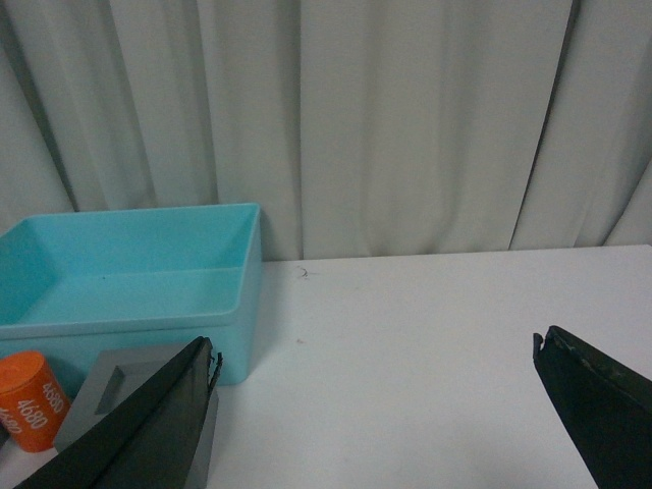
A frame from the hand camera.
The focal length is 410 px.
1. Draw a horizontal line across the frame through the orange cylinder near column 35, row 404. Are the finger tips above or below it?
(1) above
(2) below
1
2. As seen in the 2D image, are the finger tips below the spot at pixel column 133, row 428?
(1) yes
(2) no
2
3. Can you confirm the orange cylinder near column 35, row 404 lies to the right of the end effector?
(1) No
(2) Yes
1
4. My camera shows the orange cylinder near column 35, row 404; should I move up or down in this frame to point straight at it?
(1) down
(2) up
1
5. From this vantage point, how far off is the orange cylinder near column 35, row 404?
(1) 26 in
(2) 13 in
2
